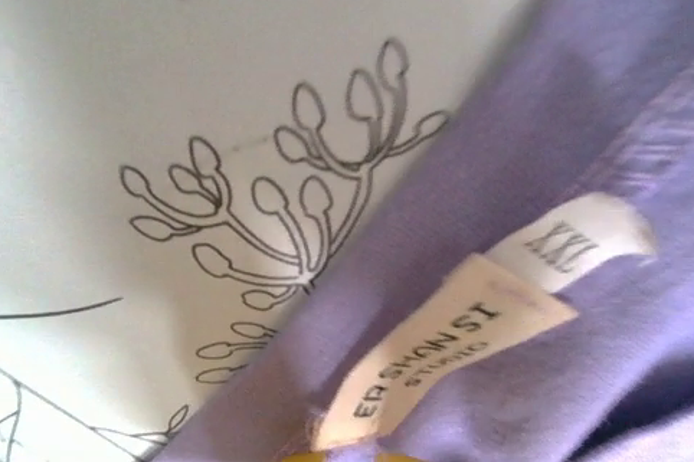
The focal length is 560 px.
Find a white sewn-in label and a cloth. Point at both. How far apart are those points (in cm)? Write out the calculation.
White sewn-in label: at (496, 301), depth ≈ 7.0 cm
Cloth: at (645, 91), depth ≈ 5.5 cm
Difference across the image ≈ 2.4 cm
Depth difference = 7.0 - 5.5 = 1.5 cm
Straight-line distance = sqrt(difference across the image^2 + depth difference^2) = sqrt(2.4^2 + 1.5^2) = 2.8 cm
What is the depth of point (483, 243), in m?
0.07
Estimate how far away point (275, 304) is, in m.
0.07
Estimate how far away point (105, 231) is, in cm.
6.2
